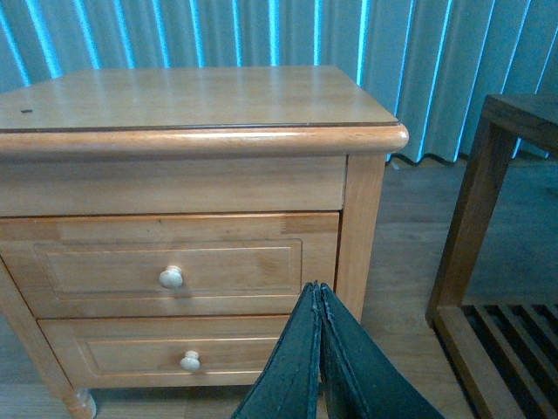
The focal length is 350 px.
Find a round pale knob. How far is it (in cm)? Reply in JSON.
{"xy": [172, 277], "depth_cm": 37.8}
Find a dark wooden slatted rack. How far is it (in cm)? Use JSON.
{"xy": [466, 236], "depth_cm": 61.9}
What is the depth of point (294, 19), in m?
1.095
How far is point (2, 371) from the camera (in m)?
0.655
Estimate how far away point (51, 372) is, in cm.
48.8
